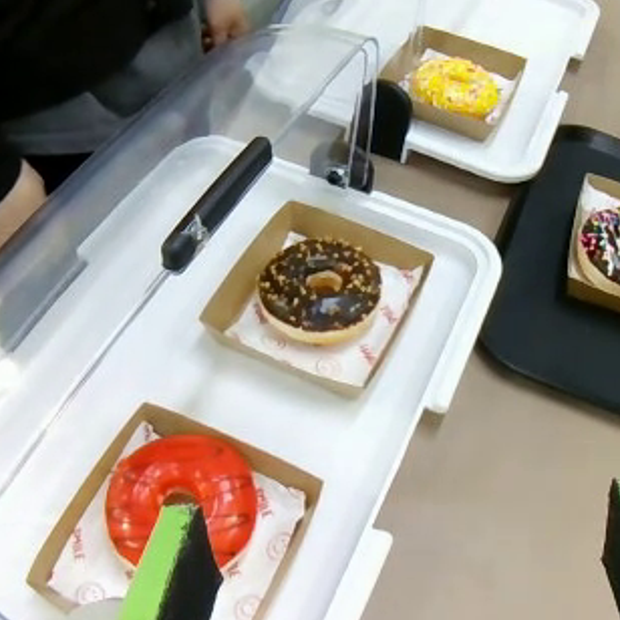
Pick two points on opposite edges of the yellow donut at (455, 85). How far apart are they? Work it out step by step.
Real span ≈ 9.0 cm
Opposite edges: (414, 75), (499, 94)
Span in pixels = √((499 − 414)² + (94 − 75)²) = 87 px
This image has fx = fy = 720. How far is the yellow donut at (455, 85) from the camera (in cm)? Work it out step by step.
Distance from the camera = focal length × real span / span in pixels = 720 × 9.0 / 87 = 74.5 cm
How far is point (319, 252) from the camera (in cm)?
55.7
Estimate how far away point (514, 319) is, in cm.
57.9
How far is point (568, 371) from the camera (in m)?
0.554
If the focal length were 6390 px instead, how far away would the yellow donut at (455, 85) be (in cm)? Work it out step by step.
Distance from the camera = focal length × real span / span in pixels = 6390 × 9.0 / 87 = 661.0 cm
